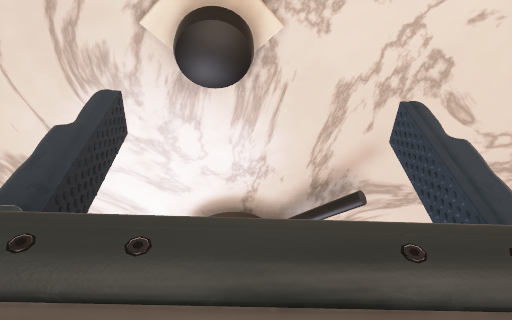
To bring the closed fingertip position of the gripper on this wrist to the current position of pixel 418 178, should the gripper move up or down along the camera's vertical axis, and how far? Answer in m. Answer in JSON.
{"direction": "down", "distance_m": 0.024}

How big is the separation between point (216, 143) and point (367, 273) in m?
0.480

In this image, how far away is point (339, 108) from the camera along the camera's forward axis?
1.655 feet

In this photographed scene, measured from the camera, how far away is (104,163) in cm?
13.8

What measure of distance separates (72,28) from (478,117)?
1.666ft

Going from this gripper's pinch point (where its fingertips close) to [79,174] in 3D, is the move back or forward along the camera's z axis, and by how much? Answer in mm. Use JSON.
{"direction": "back", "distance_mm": 47}

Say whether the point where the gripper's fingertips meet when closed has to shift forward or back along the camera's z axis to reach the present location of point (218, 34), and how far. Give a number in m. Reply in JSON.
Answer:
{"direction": "forward", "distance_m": 0.228}

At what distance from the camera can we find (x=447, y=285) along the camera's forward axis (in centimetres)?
6.7

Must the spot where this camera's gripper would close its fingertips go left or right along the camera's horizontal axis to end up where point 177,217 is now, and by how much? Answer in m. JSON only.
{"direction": "left", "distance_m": 0.018}

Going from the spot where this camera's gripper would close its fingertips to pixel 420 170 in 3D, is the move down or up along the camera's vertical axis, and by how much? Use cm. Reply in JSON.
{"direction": "down", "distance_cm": 2.1}

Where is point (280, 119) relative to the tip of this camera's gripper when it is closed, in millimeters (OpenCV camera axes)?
(30, -35, 351)

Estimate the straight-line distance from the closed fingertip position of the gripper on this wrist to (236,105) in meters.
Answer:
0.339

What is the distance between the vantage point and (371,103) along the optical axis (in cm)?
50.0

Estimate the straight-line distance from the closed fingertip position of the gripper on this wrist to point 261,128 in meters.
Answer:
0.362

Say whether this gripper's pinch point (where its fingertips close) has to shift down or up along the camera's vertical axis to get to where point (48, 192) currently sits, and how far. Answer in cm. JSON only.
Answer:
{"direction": "down", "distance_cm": 2.6}

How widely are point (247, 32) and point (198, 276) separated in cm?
37.0

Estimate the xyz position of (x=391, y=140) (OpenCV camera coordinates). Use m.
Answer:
(0.057, -0.008, 0.165)

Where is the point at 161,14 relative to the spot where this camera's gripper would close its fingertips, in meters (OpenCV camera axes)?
(-0.100, -0.133, 0.244)

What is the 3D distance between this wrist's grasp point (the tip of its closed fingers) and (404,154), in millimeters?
58

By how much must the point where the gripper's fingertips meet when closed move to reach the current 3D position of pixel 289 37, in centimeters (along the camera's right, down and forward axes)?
(3.5, -11.7, 27.1)
